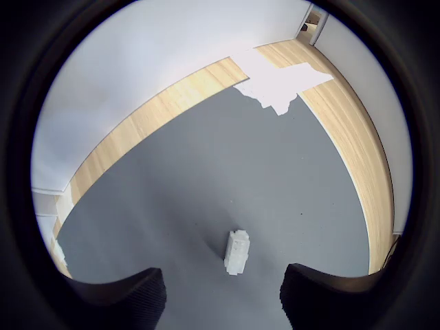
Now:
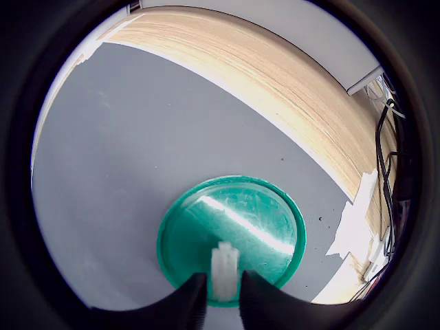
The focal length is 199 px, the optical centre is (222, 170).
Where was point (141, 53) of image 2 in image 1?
[357, 200]
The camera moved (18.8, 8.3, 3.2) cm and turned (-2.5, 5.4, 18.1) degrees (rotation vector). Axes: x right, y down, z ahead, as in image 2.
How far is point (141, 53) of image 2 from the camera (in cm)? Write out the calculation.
In image 1: (357, 200)
Lens distortion: too large to triangulate
Estimated depth ≈ 11.5 cm
